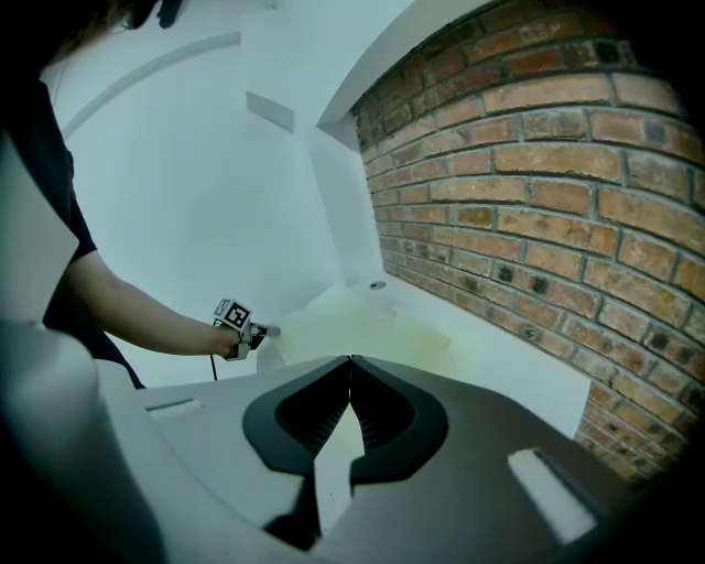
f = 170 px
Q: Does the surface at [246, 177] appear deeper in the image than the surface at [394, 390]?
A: yes
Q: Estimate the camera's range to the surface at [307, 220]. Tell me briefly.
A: Approximately 0.716 meters.
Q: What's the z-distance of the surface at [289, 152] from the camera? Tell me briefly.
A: 0.587 meters.
